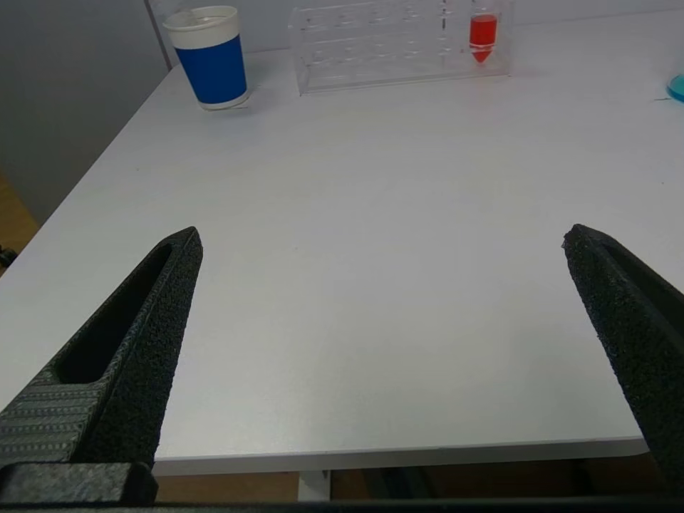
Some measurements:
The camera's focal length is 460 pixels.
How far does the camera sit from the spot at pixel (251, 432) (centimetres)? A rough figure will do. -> ~23 cm
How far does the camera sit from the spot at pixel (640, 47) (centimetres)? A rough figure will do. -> ~51 cm
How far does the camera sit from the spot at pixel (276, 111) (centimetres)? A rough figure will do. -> ~50 cm
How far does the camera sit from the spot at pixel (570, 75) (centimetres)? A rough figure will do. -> ~48 cm
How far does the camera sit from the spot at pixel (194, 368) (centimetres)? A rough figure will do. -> ~26 cm
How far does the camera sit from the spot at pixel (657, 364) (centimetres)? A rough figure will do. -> ~8 cm
